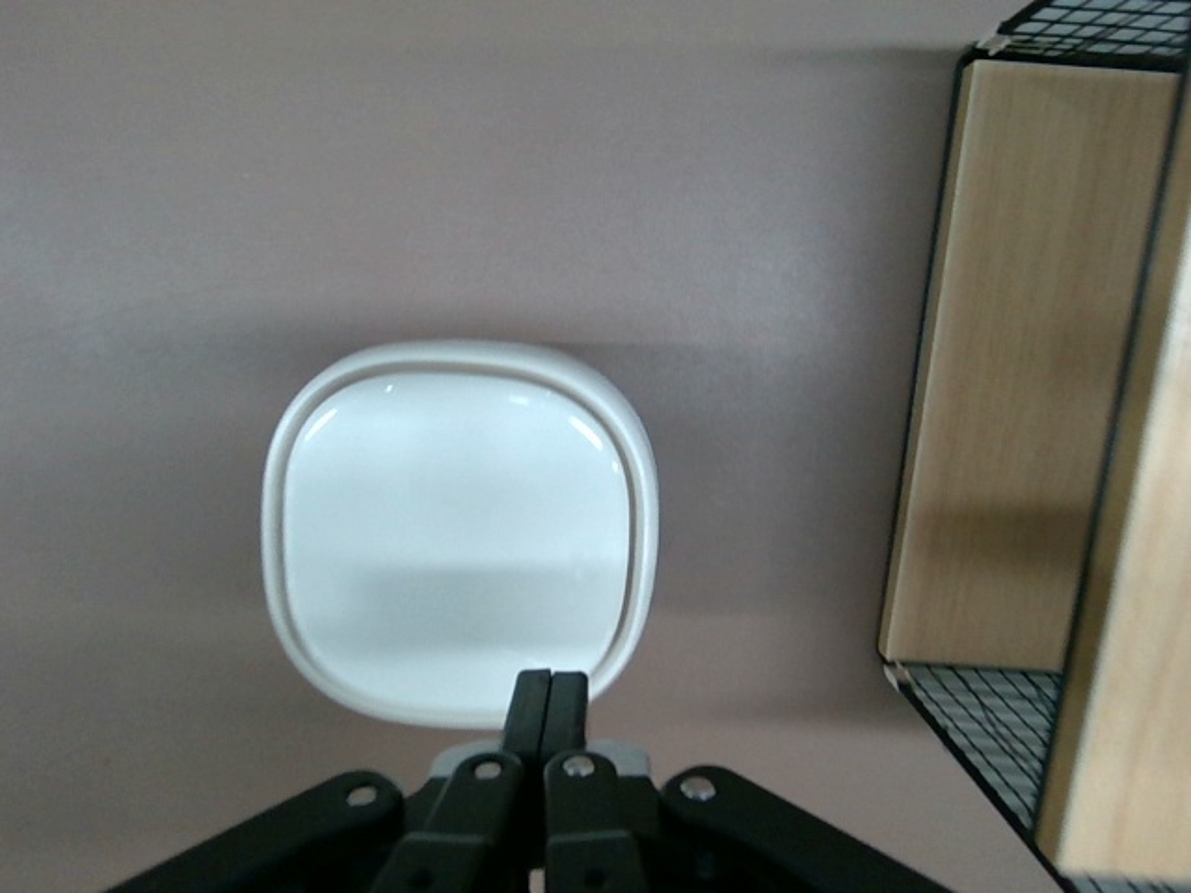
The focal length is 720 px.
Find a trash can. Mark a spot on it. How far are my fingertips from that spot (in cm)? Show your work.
Where the fingertips would meet: pixel (558, 694), depth ≈ 15.5 cm
Trash can: pixel (458, 531), depth ≈ 23.5 cm
Forward = object depth - fingertip depth = 23.5 - 15.5 = 8.0 cm
Right of the fingertips ≈ -3.8 cm
Down from the fingertips ≈ -2.6 cm
Distance = √(forward² + right² + down²) = √(8.0² + (-3.8)² + (-2.6)²) = 9.2 cm
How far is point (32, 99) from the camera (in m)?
0.340
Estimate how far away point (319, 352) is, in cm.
36.0
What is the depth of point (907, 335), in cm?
35.7
